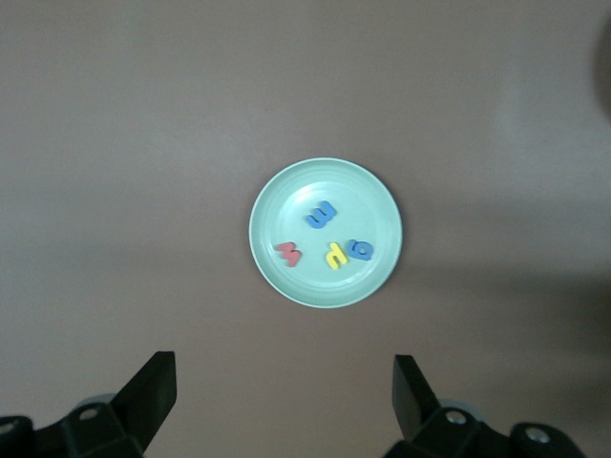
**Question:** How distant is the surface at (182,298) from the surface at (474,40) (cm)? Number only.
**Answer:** 53

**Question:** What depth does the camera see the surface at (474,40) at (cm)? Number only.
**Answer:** 46

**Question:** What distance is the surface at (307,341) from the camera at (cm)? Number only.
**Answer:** 54

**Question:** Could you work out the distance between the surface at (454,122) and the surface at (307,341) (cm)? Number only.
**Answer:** 36

